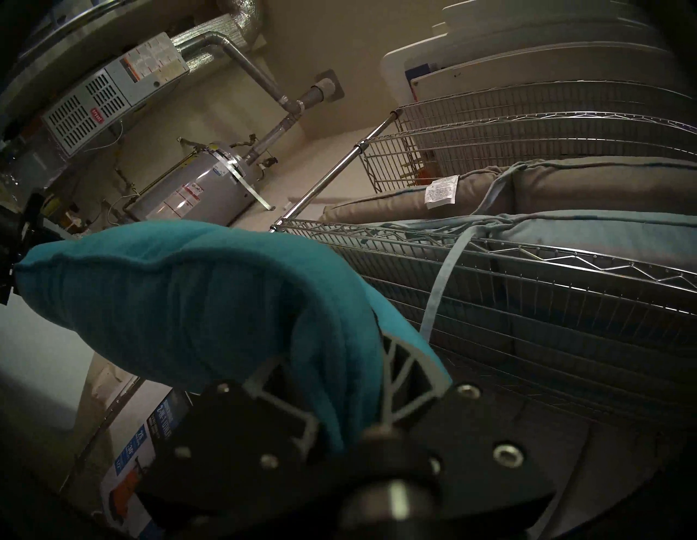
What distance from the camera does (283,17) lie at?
2.07m

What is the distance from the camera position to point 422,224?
365 mm

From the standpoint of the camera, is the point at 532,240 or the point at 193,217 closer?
the point at 532,240

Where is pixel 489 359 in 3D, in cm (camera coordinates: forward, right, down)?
(54.9, 31.8, 21.3)

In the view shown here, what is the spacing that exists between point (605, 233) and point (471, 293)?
20.6cm

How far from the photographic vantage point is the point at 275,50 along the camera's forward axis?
2411mm

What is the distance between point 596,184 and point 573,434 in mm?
574

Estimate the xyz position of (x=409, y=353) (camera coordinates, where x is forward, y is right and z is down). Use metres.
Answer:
(0.093, 0.023, 0.032)

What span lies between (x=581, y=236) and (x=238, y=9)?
2.94 m

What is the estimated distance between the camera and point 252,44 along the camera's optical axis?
2.15 m

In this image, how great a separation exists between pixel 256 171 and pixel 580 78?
2.41 m

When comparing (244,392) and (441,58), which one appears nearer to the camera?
(244,392)

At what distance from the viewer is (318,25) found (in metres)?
2.01

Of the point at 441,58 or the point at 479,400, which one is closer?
the point at 479,400

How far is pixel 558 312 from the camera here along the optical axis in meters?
0.32

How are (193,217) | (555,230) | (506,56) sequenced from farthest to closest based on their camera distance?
(193,217) → (506,56) → (555,230)

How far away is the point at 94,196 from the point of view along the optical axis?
70.38 inches

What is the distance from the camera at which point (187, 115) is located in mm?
2238

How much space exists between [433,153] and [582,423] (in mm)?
954

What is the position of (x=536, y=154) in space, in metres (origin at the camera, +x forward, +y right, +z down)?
(0.541, 0.435, -0.248)

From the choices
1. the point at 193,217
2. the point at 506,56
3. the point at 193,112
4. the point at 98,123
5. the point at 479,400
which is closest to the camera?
the point at 479,400

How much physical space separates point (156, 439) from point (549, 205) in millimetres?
754

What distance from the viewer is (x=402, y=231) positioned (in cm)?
40.1
